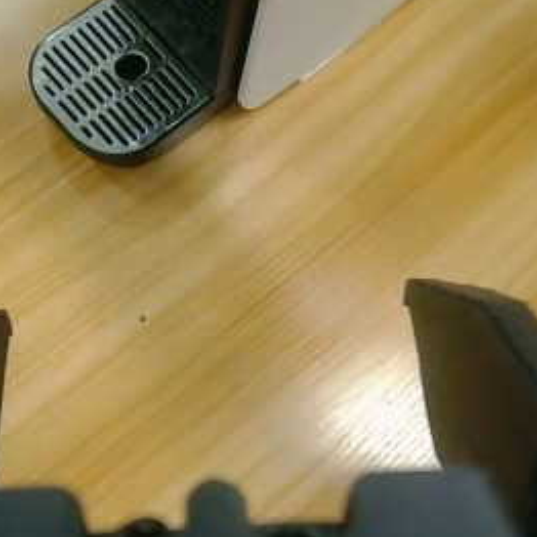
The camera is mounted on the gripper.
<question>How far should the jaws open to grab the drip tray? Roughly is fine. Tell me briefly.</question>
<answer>Probably around 8 centimetres.</answer>
